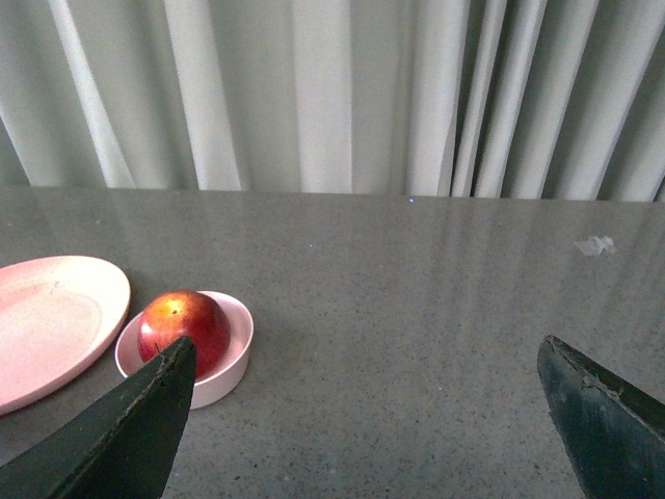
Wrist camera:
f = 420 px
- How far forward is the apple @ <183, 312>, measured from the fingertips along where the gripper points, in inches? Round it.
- Close to 8 inches.
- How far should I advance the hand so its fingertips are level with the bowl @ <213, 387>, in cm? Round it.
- That'd be 17 centimetres.
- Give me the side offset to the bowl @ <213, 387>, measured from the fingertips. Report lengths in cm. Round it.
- Should be 11 centimetres to the left.
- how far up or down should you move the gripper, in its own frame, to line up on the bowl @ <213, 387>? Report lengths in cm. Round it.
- The gripper's vertical error to the bowl @ <213, 387>, expressed in its own frame, is 20 centimetres down.
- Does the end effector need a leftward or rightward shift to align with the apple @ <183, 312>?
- Should be left.
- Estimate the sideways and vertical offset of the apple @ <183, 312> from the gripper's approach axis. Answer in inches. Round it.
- The gripper should go 5 inches to the left and 6 inches down.
